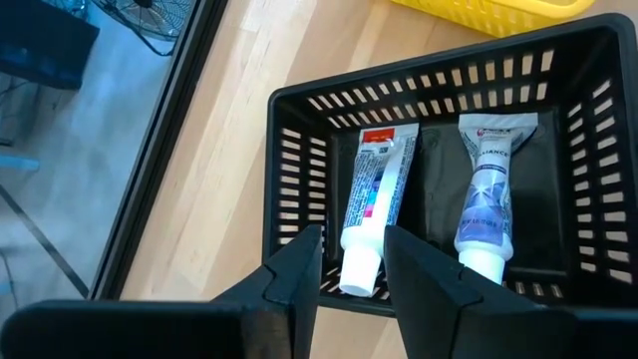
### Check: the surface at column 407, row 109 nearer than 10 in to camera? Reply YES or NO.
YES

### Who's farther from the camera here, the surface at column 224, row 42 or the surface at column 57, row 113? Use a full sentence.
Of the pair the surface at column 224, row 42 and the surface at column 57, row 113, the one farther out is the surface at column 57, row 113.

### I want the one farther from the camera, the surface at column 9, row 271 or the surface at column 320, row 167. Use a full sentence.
From the camera's viewpoint, the farther of the surface at column 9, row 271 and the surface at column 320, row 167 is the surface at column 9, row 271.

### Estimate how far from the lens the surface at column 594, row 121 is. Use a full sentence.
The range from the camera to the surface at column 594, row 121 is 5 in.

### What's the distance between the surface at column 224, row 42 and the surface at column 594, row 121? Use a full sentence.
The surface at column 224, row 42 and the surface at column 594, row 121 are 11 in apart.

